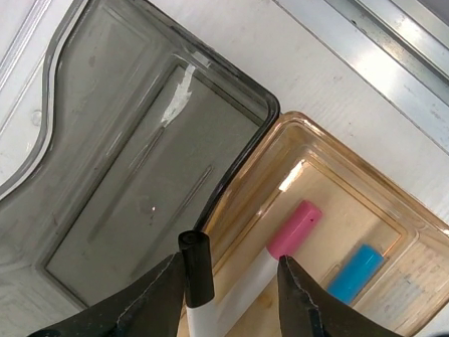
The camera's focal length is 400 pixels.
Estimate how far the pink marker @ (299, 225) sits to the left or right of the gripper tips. Right 3 centimeters
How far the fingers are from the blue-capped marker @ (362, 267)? 7 centimeters
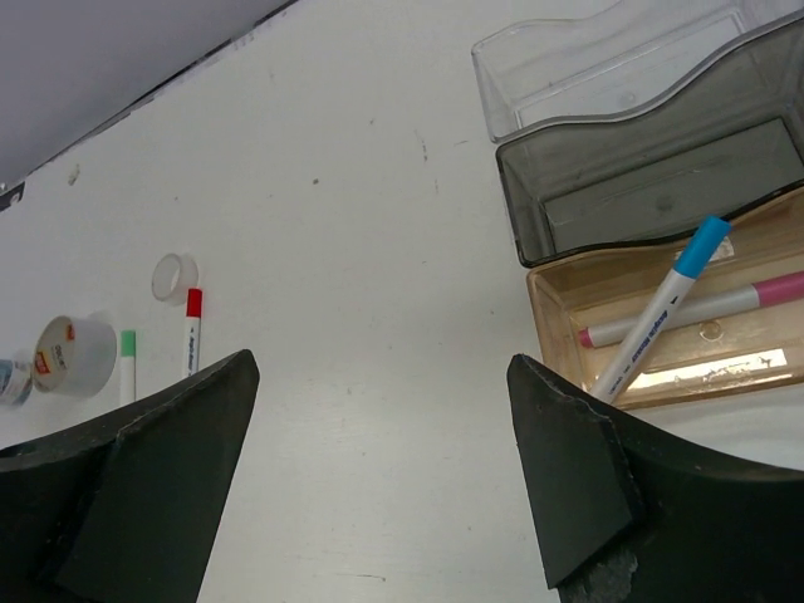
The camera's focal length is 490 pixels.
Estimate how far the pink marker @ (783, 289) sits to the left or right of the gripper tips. Right 20 centimeters
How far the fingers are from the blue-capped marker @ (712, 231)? 19 centimeters
